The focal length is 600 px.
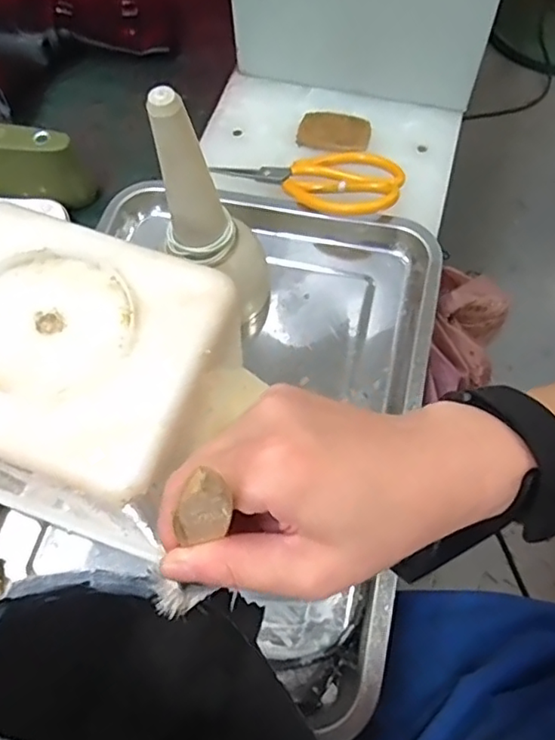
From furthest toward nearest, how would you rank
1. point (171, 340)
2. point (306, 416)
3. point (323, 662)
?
point (323, 662), point (171, 340), point (306, 416)

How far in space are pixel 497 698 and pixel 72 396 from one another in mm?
312

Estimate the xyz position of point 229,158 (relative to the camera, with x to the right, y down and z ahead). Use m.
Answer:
(-0.046, -0.204, 0.574)

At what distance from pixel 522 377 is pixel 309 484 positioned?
128.3 cm

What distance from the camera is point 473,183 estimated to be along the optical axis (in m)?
1.438

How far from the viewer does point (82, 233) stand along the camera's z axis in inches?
12.53

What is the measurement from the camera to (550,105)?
173.2cm

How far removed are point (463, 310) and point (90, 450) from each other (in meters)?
1.080

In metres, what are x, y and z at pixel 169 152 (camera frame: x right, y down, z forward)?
(-0.066, -0.133, 0.364)

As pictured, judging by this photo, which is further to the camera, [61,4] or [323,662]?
[61,4]

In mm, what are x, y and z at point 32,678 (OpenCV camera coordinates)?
(-95, 120, 236)

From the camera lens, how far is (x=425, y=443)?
0.221 m

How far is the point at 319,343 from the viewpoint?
475 millimetres

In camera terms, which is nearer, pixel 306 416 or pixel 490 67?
pixel 306 416

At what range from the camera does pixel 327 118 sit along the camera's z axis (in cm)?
58.2

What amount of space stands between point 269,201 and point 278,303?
3.71 inches

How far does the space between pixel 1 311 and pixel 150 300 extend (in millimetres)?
73

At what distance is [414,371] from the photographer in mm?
442

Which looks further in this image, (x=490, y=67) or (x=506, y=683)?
(x=490, y=67)

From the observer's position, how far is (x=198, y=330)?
29.7cm

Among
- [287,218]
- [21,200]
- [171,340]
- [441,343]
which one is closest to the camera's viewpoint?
[171,340]

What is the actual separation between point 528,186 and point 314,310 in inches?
51.74

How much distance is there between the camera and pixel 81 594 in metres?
0.261
